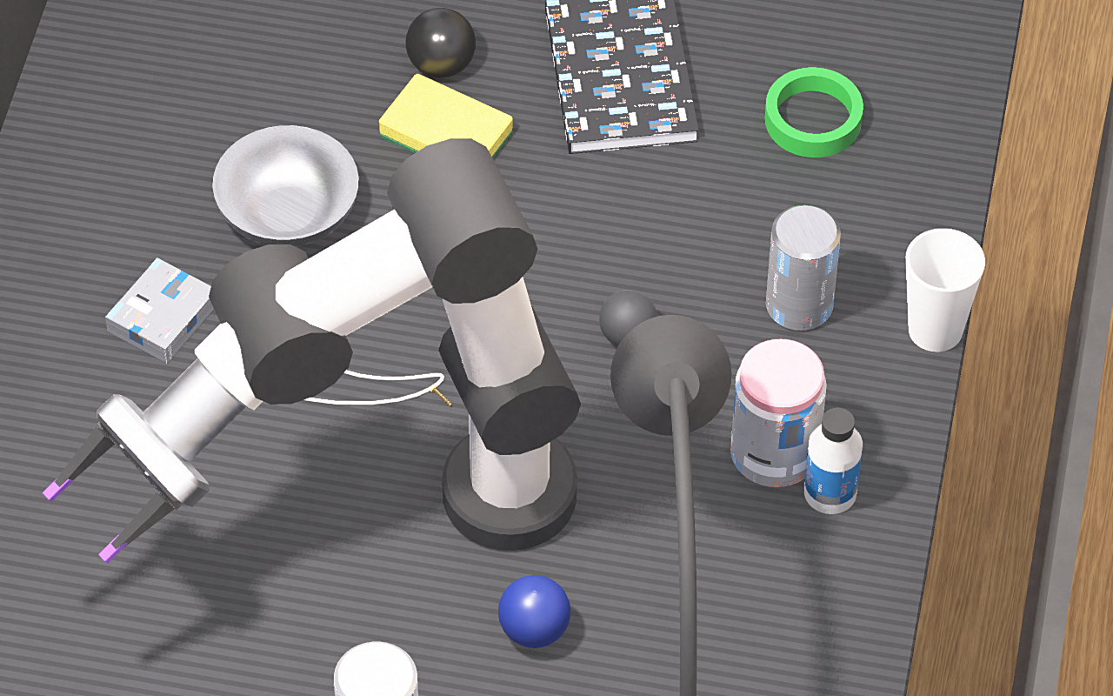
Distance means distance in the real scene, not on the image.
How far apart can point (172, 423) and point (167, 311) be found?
1.282 ft

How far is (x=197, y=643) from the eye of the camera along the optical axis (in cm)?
373.4

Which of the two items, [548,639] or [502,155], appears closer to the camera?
[548,639]

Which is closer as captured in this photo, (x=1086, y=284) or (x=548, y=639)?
(x=548, y=639)

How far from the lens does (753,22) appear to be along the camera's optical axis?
13.724 ft

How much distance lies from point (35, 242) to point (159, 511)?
533 mm

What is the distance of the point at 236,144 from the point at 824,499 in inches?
27.50

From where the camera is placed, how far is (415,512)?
3821mm

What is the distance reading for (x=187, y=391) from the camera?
139.91 inches

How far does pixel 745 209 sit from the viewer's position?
4039mm

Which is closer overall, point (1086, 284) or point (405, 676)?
point (405, 676)

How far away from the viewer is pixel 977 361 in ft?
16.568

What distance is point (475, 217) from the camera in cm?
340.6

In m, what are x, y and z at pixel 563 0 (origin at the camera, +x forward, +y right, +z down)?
(4.174, 0.007, -0.358)

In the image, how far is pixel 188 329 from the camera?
392.7 centimetres

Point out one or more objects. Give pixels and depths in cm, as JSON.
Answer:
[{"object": "box", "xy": [161, 311], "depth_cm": 392.7}, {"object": "ball", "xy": [440, 43], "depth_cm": 408.1}]

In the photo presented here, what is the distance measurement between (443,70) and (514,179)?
13.8 centimetres

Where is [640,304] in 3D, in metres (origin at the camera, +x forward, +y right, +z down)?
(3.899, 0.081, -0.041)
